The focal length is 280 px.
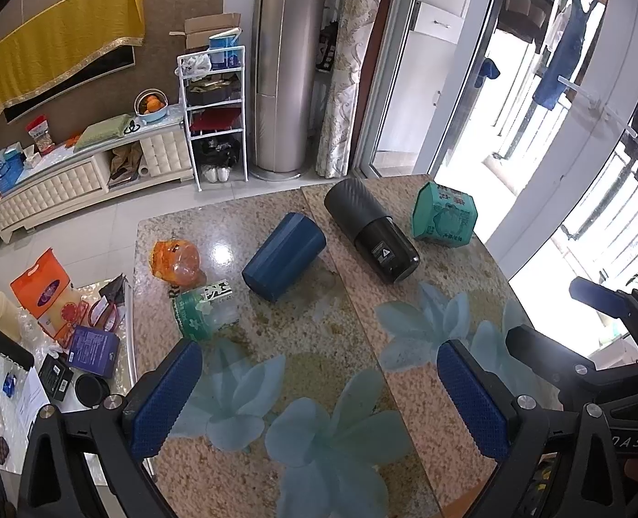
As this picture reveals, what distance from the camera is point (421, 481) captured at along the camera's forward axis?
0.848 feet

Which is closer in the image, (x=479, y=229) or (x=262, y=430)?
(x=262, y=430)

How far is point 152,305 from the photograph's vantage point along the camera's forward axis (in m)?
0.364

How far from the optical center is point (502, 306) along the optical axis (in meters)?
0.430

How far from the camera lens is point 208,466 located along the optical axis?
250mm

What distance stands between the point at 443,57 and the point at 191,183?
1.775m

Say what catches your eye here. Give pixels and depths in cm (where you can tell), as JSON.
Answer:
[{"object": "speckled stone table", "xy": [284, 346], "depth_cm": 35.7}, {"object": "dark blue cup", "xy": [284, 262], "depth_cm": 37.2}, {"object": "green-labelled clear bottle", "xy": [202, 307]}, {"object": "green carton", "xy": [443, 220], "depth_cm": 42.9}, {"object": "orange-capped container", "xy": [175, 257], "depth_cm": 34.5}, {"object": "black cylindrical flask", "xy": [371, 243], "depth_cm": 40.6}]

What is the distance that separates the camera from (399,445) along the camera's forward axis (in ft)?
0.950

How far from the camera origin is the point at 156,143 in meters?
1.336

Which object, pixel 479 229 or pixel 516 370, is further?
pixel 479 229

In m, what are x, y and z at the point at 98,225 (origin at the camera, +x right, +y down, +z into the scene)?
(-1.378, -0.213, 1.357)

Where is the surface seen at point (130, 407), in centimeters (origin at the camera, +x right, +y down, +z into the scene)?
(-5.7, 4.4, 6.2)

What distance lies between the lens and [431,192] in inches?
17.03

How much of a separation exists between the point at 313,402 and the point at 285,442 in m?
0.064

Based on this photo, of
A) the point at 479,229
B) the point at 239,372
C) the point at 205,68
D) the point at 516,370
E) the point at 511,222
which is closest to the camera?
the point at 239,372

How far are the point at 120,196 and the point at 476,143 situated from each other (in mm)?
2906

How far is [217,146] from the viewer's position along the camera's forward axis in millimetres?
1505

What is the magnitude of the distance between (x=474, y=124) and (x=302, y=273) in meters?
2.375
